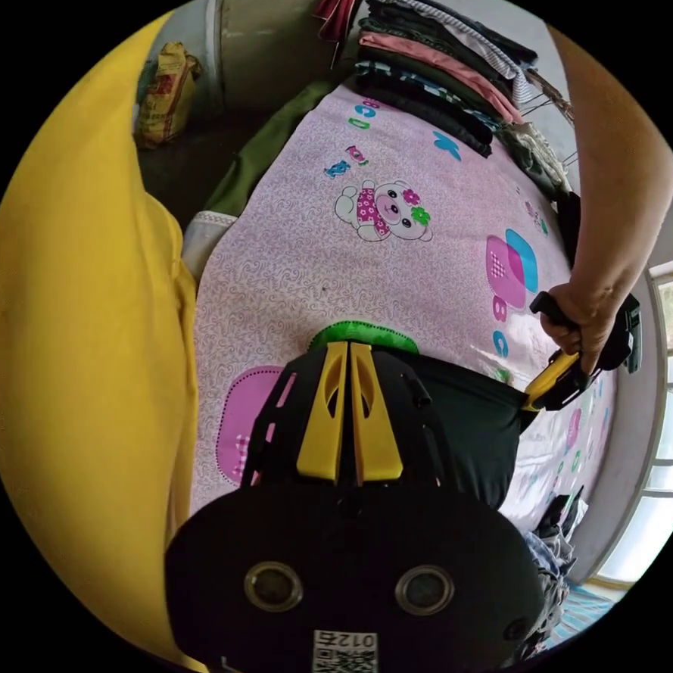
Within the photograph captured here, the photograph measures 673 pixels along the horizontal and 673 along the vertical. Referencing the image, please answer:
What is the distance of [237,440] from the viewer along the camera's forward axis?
0.493ft

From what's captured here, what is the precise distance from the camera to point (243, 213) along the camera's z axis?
18.1cm

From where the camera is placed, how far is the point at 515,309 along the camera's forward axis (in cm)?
25.5

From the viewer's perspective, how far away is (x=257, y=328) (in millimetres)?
163

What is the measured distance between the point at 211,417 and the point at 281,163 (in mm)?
276

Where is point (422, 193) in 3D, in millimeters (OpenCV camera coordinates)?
(118, -200, 241)

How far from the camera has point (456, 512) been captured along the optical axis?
0.122 feet

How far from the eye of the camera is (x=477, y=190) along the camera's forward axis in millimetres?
280

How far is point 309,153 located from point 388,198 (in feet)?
0.387

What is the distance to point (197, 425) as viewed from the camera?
14.4 centimetres

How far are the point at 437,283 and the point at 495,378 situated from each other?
0.467 ft

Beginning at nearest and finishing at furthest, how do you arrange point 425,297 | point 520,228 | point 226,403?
point 226,403 → point 425,297 → point 520,228

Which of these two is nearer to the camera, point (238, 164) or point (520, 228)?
point (238, 164)

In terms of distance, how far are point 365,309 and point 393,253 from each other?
0.081 metres

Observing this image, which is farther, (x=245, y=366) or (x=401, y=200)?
(x=401, y=200)

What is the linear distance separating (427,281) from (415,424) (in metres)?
0.190

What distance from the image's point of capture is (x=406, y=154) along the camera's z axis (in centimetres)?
24.8

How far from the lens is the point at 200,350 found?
15.2 cm

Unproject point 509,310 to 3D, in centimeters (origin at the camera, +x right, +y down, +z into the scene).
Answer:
(25.7, -4.2, 25.0)

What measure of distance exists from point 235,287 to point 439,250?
0.231 metres

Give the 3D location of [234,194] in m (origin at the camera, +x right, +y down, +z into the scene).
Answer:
(-0.111, -0.152, 0.184)

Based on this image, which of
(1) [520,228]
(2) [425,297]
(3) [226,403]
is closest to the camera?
(3) [226,403]
